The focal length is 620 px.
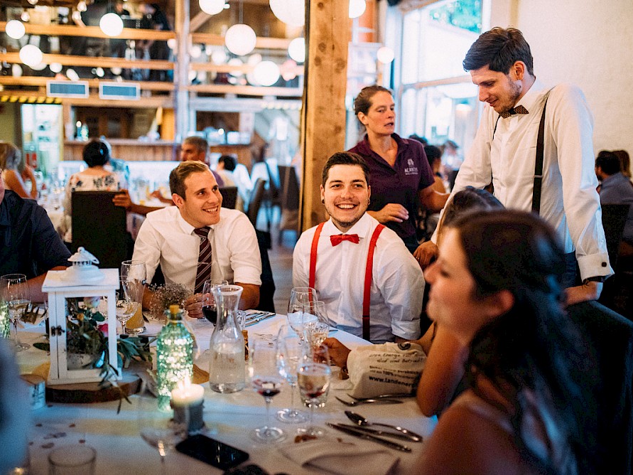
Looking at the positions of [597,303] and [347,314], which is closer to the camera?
[597,303]

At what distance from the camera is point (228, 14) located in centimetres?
1362

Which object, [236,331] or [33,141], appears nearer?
[236,331]

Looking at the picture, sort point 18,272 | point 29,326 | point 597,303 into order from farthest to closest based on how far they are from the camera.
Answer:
point 18,272, point 29,326, point 597,303

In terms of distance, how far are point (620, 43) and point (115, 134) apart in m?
9.41

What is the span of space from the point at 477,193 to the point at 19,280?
62.7 inches

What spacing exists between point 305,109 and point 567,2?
4.68 meters

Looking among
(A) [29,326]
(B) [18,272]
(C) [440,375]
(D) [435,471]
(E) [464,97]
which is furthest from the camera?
(E) [464,97]

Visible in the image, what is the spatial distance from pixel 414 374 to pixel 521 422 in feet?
2.15

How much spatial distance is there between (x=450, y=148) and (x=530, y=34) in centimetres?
177

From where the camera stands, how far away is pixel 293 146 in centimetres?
1354

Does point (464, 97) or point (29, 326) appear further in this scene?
point (464, 97)

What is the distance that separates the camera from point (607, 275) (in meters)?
2.28

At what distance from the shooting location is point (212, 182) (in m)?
2.97

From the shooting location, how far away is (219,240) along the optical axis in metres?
3.04

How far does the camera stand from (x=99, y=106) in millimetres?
11592

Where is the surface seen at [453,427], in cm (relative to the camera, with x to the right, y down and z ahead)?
(24, 33, 108)

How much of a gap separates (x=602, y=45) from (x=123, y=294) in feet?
19.7

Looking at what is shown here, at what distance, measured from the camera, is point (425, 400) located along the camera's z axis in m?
1.63

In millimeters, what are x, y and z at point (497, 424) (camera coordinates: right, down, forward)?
(317, 327, 1079)

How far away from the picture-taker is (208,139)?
417 inches

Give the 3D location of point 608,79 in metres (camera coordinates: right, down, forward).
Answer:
(3.01, -1.62, 6.36)

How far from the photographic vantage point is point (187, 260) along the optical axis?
9.96ft
